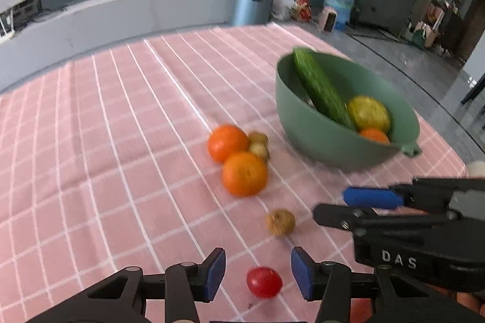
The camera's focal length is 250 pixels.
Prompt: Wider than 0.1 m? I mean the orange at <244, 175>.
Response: no

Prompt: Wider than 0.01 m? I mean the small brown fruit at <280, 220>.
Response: yes

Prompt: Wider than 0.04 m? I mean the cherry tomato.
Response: no

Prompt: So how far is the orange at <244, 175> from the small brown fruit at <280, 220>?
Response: 0.051 m

